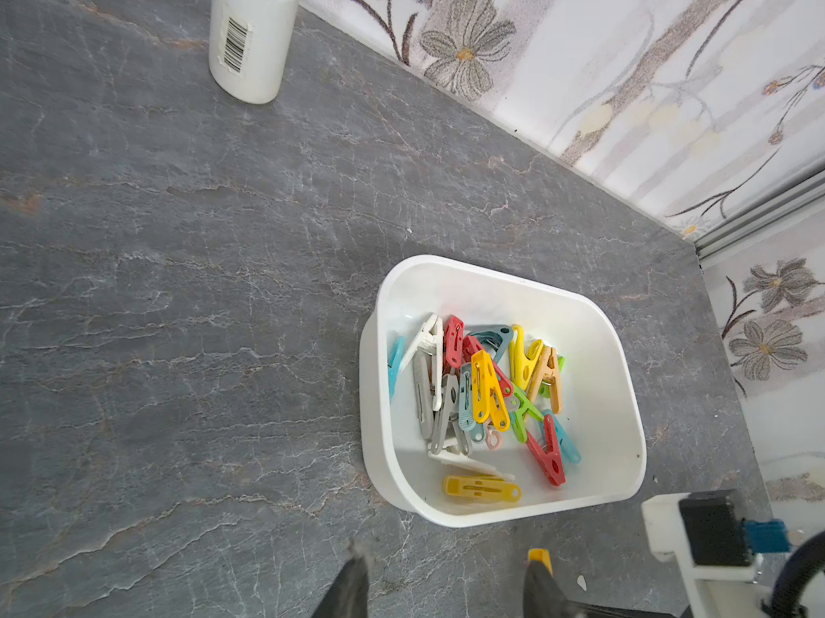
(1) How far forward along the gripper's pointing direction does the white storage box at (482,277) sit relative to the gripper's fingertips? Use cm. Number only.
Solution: 22.6
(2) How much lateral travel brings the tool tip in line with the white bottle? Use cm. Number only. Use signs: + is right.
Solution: -13.1
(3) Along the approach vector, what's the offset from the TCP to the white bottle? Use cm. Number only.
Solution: 26.6
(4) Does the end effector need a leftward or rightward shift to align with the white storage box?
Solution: right
